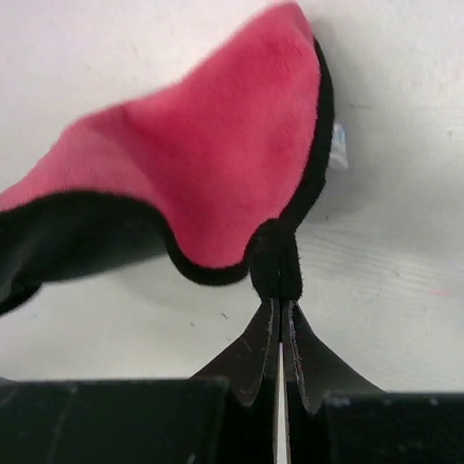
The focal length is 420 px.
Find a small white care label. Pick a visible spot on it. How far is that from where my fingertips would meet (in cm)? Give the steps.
Where the fingertips would meet: at (281, 310), depth: about 14.9 cm
Small white care label: at (338, 154), depth: about 24.7 cm
Forward = object depth - fingertip depth = 24.7 - 14.9 = 9.8 cm
Right of the fingertips: about 3.3 cm
Down from the fingertips: about -8.0 cm
Total distance = sqrt(forward^2 + right^2 + down^2) = sqrt(9.8^2 + 3.3^2 + (-8.0)^2) = 13.1 cm
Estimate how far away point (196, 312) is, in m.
0.318
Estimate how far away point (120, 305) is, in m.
0.347
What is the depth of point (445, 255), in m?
0.238
